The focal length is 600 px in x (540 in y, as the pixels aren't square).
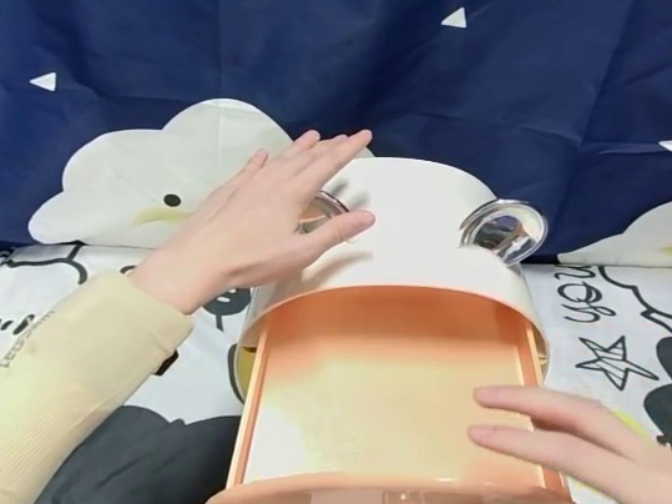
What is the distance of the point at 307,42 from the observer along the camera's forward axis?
1.760ft

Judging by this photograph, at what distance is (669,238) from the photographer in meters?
0.707

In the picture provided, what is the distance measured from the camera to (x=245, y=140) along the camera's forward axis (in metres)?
0.616

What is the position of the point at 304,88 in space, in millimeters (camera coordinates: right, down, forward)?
(-31, -178, 570)

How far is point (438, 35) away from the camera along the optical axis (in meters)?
0.544

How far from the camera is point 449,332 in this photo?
17.79 inches

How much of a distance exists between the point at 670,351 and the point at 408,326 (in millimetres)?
381

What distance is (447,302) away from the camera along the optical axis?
1.523ft

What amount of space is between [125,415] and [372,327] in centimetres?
30.6

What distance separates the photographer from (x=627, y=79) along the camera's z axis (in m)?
0.540

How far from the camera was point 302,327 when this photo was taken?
0.452m

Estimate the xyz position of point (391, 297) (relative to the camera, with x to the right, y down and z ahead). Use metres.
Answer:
(0.044, 0.038, 0.469)

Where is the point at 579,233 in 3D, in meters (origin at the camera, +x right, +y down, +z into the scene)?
(0.280, -0.023, 0.666)

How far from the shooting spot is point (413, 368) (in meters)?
0.435
